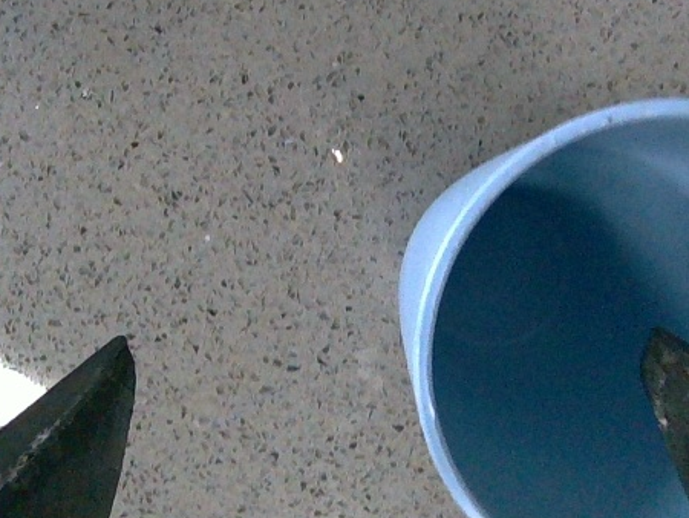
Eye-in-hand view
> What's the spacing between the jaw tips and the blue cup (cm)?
11.1
